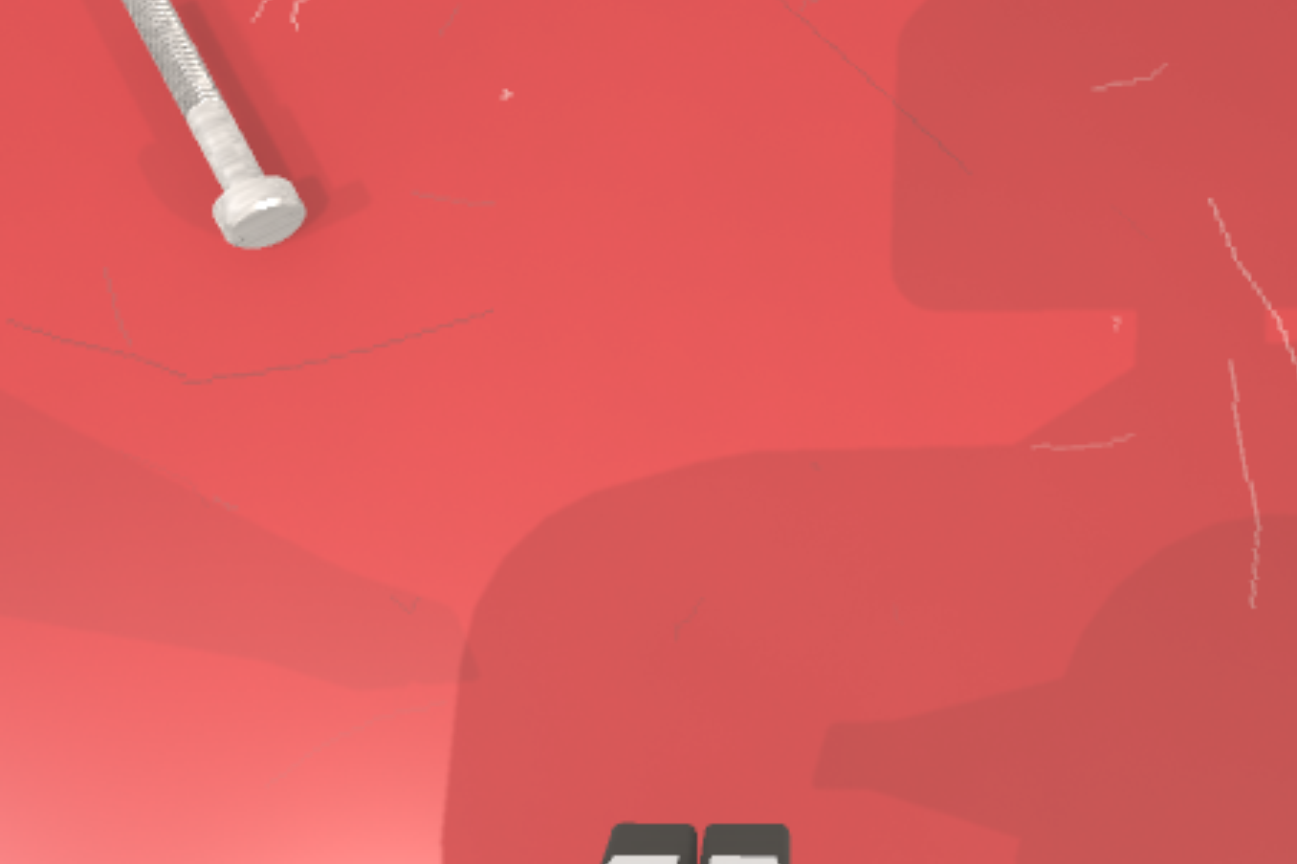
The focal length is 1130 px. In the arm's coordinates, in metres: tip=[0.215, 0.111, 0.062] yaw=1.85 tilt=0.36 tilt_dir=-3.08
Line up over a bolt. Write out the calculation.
Bolt: at (248, 193)
Going straight down, the gripper lands at: (700, 826)
Offset right in the picture: about -0.062 m
Offset up in the picture: about 0.084 m
Picture right, in the arm's axes = (cos(yaw), sin(yaw)) = (cos(1.85), sin(1.85)) = (-0.276, 0.961)
Picture up, in the arm's axes = (-sin(yaw), cos(yaw)) = (-0.961, -0.276)
Move = offset right * picture right + offset up * picture up = -0.062 * (-0.276, 0.961) + 0.084 * (-0.961, -0.276) = (-0.064, -0.083) m
New position = tip + move = (0.215, 0.111) + (-0.064, -0.083) = (0.151, 0.028) m
Distance to move = sqrt((-0.064)^2 + (-0.083)^2) = 0.105 m
Lined up before moving (within 0.02 m)? 0.105 >= 0.02, so no
